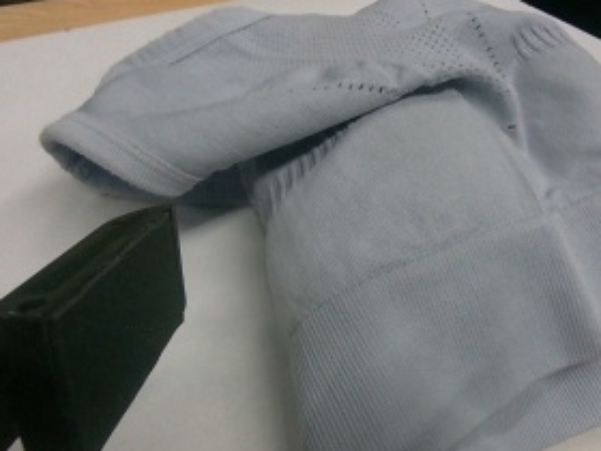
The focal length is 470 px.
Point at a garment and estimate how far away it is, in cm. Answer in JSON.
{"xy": [415, 127], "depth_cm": 17.7}
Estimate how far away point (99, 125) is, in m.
0.163
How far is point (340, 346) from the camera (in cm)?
14.1
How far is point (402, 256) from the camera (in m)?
0.154
